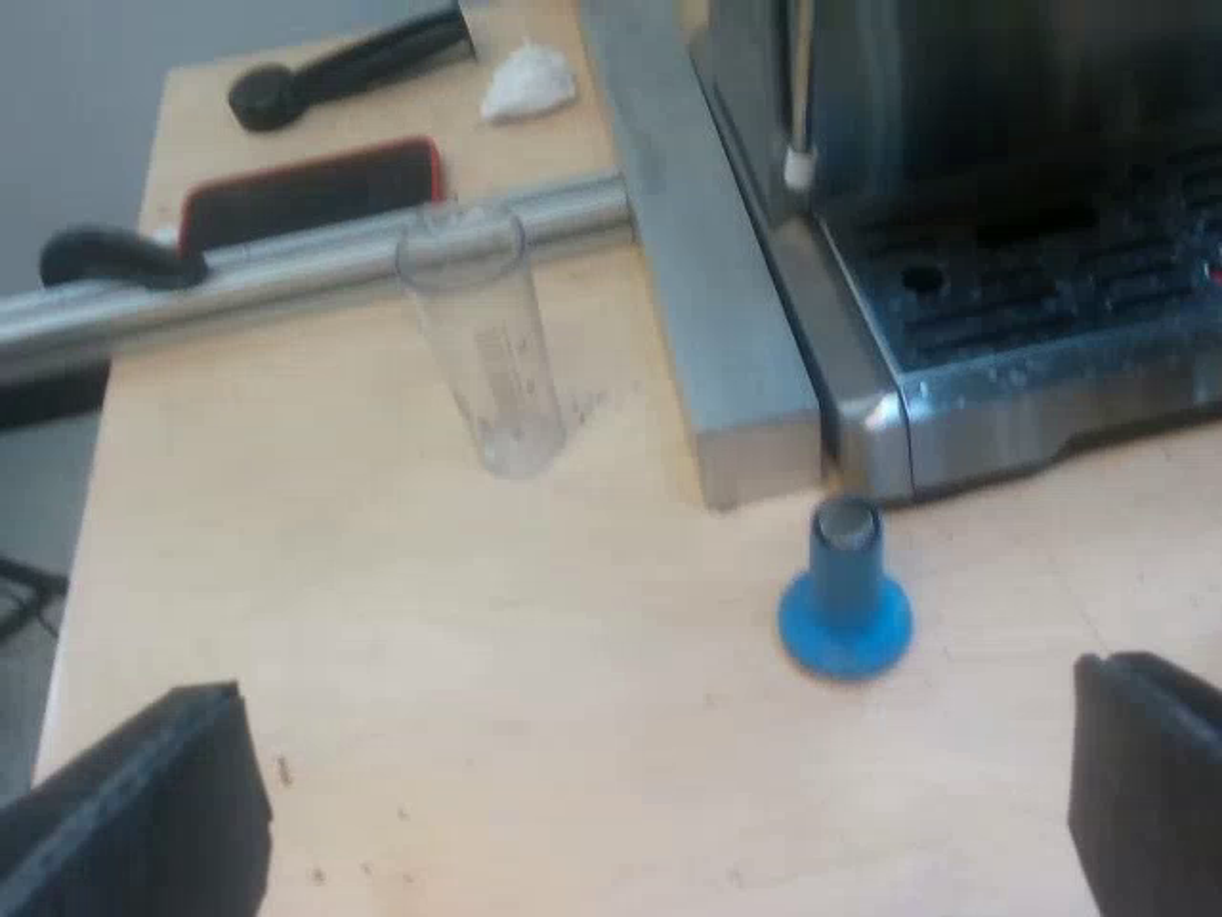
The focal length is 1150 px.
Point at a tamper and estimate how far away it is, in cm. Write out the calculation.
Pixel: (844, 608)
Edges: (787, 589), (902, 589)
Apparent span = 902 − 787 = 115 px
Real span ≈ 4.3 cm
Depth = focal length × real span / apparent span = 1150 × 4.3 / 115 = 43.0 cm
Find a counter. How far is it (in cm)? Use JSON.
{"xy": [476, 746], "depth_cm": 43.9}
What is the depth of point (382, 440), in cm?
55.0
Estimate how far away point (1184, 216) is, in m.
0.49
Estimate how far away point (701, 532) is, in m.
0.49
